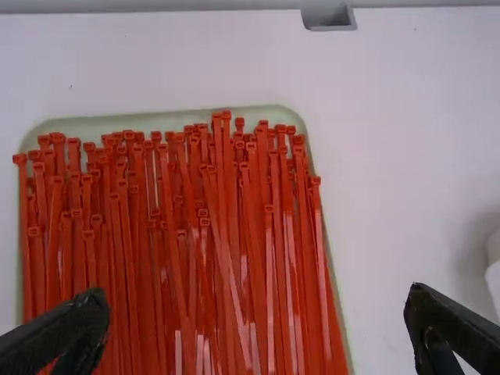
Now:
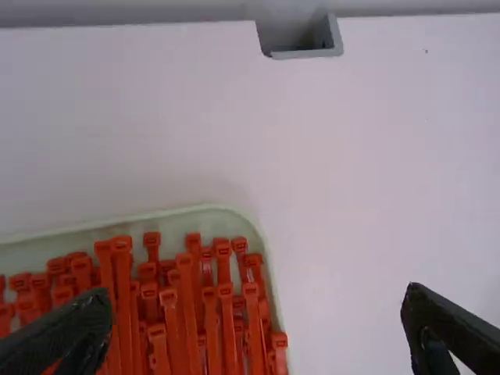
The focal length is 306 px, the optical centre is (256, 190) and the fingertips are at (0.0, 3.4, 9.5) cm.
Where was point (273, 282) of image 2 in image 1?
[311, 150]
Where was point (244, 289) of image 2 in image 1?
[294, 149]
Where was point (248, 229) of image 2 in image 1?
[297, 122]
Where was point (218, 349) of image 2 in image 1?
[278, 184]
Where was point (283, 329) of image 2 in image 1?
[318, 175]
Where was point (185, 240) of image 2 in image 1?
[259, 123]
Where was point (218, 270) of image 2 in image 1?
[278, 141]
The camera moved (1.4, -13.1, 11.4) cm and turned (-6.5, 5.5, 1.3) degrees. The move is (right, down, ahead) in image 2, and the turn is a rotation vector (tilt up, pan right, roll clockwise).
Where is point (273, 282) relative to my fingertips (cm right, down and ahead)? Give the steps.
Same point in image 1: (311, 150)
Lens distortion: small
Without the rotation = (311, 150) rotated by (6.5, -5.5, -1.3) degrees = (281, 114)
Shift in y = 114 - 282 = -168 px
Pixels from centre = 114 - 190 = -76 px
Depth = (focal length * move down - pixels from centre * move ahead) / shift = (306 * (-13.1) - (-76) * 11.4) / (-168) = (-4008.6 - (-866.4)) / (-168) = -3142.2 / (-168) = 18.7 cm
Right of the camera = (x - centre x) * depth / focal length = (273 - 256) * 18.7 / 306 = 1.0 cm
Down from the camera = (y - centre y) * depth / focal length = (282 - 190) * 18.7 / 306 = 5.6 cm
From the fingertips = (right, down, depth) - fingertips = (1.0, 5.6, 18.7) - (0.0, 3.4, 9.5) = (1.0, 2.2, 9.2) cm
If I closed now, would that point be between the fingertips? no
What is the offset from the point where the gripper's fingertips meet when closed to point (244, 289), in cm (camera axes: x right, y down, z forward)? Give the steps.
Same point in image 1: (294, 149)
Lens distortion: small
Without the rotation = (294, 149) rotated by (6.5, -5.5, -1.3) degrees = (264, 113)
Shift in y = 113 - 289 = -176 px
Pixels from centre = 113 - 190 = -77 px
Depth = (focal length * move down - pixels from centre * move ahead) / shift = (306 * (-13.1) - (-77) * 11.4) / (-176) = (-4008.6 - (-877.8)) / (-176) = -3130.8 / (-176) = 17.8 cm
Right of the camera = (x - centre x) * depth / focal length = (244 - 256) * 17.8 / 306 = -0.7 cm
Down from the camera = (y - centre y) * depth / focal length = (289 - 190) * 17.8 / 306 = 5.8 cm
From the fingertips = (right, down, depth) - fingertips = (-0.7, 5.8, 17.8) - (0.0, 3.4, 9.5) = (-0.7, 2.4, 8.3) cm
If I closed now, would that point be between the fingertips? no
